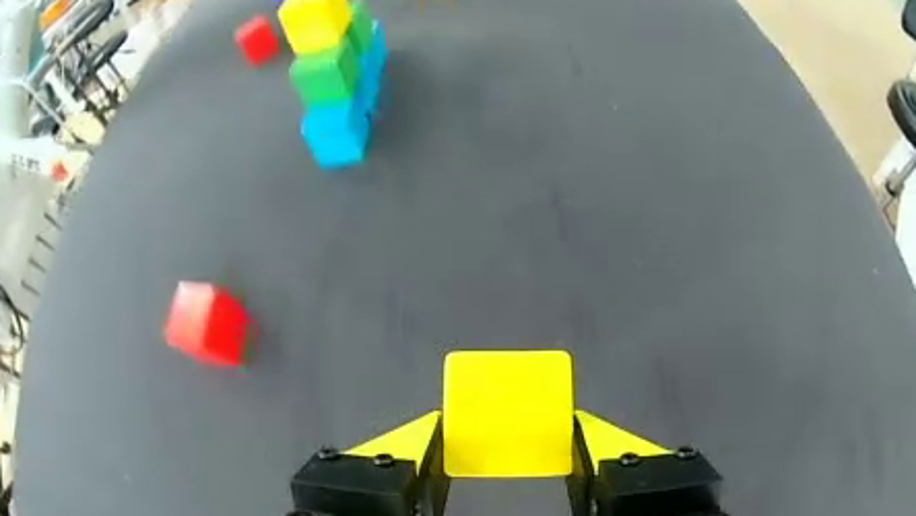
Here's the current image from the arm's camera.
With the gripper opened to 1 cm, will the held yellow cube fit between the fingers? True or false?
Answer:
false
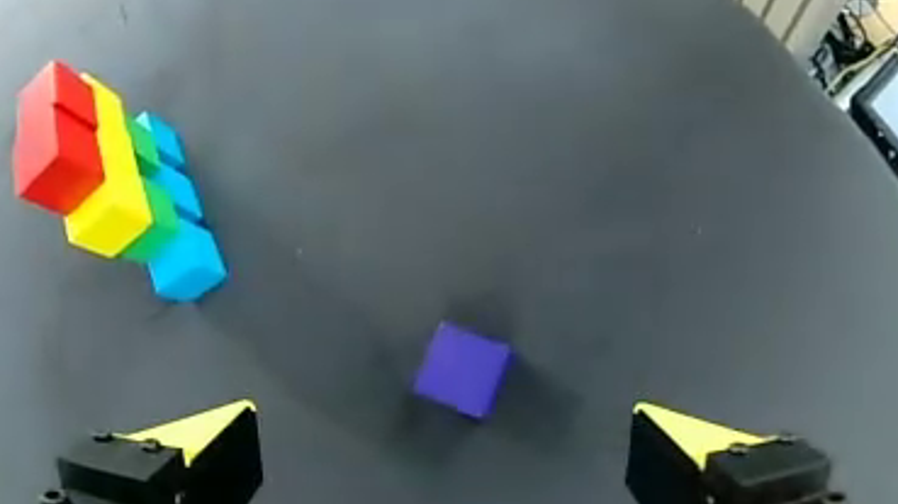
With the gripper opened to 6 cm, will the purple cube fit between the fingers? True or false?
Answer:
true
